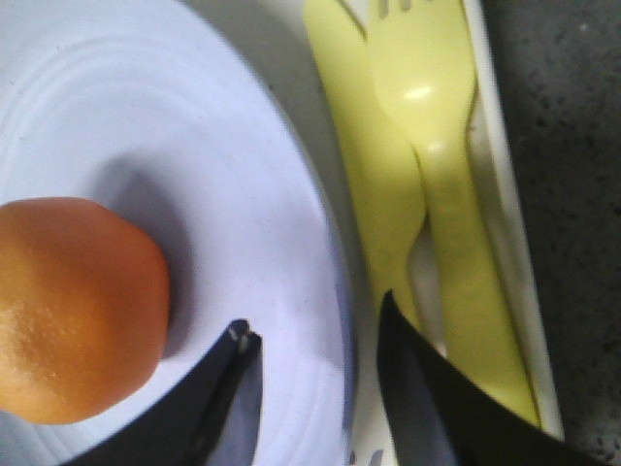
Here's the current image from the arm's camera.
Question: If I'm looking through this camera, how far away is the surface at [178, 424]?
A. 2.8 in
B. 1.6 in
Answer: A

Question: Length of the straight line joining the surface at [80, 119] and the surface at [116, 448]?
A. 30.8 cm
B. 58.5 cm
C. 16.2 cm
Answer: C

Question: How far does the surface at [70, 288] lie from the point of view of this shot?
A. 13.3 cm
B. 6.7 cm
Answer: A

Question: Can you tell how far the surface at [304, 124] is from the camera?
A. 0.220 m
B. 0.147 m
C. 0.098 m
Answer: B

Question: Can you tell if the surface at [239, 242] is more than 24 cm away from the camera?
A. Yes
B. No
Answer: B

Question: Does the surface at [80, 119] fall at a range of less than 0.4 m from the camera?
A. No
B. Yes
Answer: B

